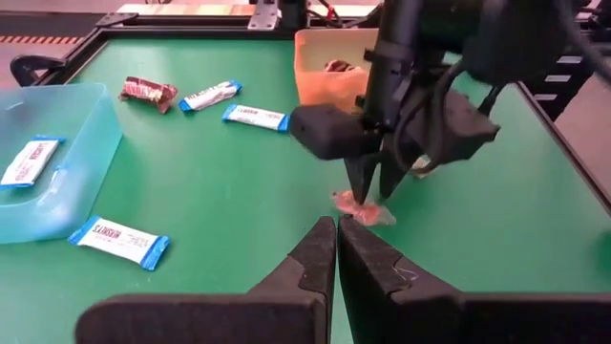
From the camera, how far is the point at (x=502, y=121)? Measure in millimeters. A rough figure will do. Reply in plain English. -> Roughly 425 mm.
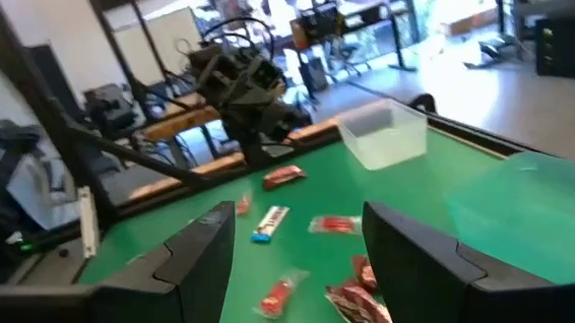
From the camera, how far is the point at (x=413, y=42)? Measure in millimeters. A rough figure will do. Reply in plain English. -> Roughly 3597 mm.
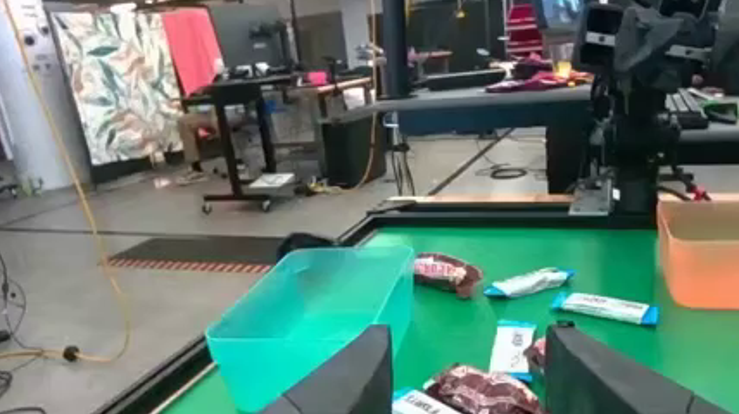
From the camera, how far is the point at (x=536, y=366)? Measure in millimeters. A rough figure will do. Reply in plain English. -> Roughly 407 mm.
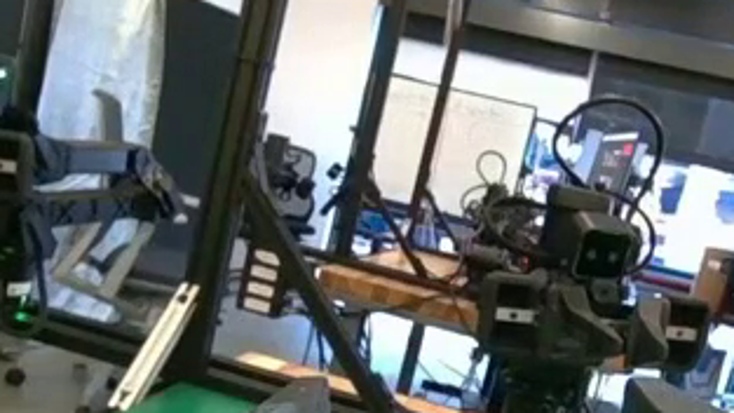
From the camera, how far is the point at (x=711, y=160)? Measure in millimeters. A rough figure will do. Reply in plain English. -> Roughly 3626 mm.
